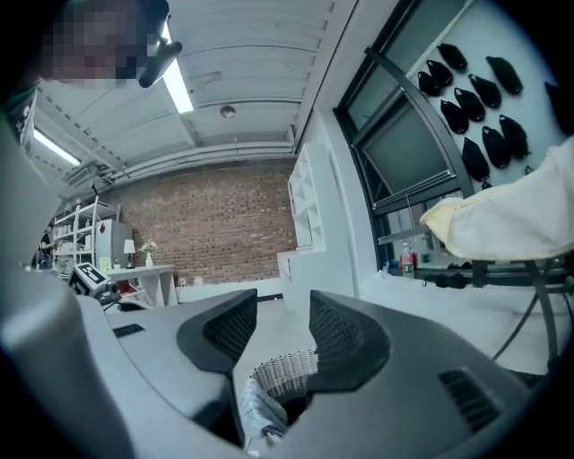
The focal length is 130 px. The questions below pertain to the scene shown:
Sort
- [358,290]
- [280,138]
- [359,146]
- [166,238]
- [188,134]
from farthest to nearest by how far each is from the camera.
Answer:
[280,138]
[166,238]
[188,134]
[359,146]
[358,290]

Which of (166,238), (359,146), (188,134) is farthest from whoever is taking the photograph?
(166,238)

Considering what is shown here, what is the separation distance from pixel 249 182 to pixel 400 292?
2526 mm

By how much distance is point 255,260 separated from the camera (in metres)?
2.15

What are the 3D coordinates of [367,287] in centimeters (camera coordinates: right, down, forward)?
(77.4, 57.5, 109.6)

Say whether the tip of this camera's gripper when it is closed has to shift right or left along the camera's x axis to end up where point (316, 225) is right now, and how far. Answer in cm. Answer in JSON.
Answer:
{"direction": "right", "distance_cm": 33.4}

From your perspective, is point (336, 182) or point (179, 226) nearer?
point (336, 182)

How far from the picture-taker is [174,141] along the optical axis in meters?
1.81

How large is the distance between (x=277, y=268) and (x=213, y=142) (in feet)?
8.55

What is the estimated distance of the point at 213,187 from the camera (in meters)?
2.22

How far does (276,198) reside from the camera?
2.37 m

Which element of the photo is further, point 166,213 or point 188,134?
point 166,213

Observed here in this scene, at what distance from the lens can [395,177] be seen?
1180 mm

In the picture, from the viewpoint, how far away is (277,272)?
85.71 inches

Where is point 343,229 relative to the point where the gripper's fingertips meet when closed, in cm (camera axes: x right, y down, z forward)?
(57.2, -2.5, 114.9)

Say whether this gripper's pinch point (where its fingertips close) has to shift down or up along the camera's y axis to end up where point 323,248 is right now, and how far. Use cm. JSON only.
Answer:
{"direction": "down", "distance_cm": 16.4}

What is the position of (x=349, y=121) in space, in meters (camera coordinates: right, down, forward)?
(0.885, -1.437, 1.484)

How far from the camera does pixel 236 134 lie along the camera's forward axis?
2.10 m

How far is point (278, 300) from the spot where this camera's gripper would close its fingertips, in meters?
2.19

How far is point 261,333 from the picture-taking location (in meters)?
1.15

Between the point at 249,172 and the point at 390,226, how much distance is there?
2343 millimetres

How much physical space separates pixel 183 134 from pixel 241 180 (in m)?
1.26

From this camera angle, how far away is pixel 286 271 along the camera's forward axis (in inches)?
48.82

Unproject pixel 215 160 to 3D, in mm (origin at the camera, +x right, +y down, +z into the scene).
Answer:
(-1271, -1204, 2205)

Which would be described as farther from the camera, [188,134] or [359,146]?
[188,134]

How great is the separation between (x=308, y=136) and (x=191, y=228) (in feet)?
8.12

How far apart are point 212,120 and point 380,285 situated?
307.4 cm
